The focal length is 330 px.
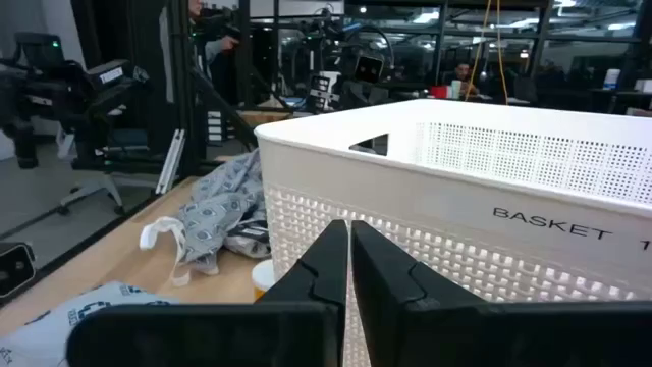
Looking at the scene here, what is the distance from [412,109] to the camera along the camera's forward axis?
351 mm

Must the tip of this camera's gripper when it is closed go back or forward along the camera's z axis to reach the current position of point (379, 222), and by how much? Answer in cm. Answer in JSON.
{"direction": "forward", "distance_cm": 5.7}

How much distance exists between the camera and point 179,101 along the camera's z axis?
26.76 inches

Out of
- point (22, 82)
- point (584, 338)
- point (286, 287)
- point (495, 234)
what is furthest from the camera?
point (22, 82)

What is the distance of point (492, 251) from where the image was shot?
144mm

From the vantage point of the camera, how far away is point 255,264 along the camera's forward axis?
43.0cm

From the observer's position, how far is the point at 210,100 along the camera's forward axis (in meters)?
0.736

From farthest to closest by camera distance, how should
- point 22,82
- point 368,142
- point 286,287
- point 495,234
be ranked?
point 22,82
point 368,142
point 495,234
point 286,287

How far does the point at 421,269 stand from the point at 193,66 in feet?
2.361

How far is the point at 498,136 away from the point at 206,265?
37.1 cm

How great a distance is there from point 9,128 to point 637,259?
823 mm

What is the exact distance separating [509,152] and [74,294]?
49.7cm

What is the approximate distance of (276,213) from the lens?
19.7 cm

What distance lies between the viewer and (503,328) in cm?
3.5

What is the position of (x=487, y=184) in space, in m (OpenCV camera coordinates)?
(0.066, 0.000, 0.135)

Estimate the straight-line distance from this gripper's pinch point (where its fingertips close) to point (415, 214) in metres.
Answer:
0.055

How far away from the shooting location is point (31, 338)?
0.273m

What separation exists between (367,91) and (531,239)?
430 millimetres

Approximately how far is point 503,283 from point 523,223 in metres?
0.031

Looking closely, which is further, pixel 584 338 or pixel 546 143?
pixel 546 143

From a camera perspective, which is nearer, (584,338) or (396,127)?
(584,338)

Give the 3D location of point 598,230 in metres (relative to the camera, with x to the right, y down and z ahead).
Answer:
(0.102, 0.017, 0.123)

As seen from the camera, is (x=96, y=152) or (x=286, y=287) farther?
(x=96, y=152)

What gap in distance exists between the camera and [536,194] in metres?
0.128

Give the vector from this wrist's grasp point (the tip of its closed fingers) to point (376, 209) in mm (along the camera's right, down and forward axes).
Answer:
(14, -6, 54)

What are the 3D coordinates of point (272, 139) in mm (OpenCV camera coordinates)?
(-29, -25, 179)

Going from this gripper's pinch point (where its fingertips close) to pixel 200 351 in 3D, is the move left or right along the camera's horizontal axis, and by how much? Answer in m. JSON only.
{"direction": "left", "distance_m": 0.024}
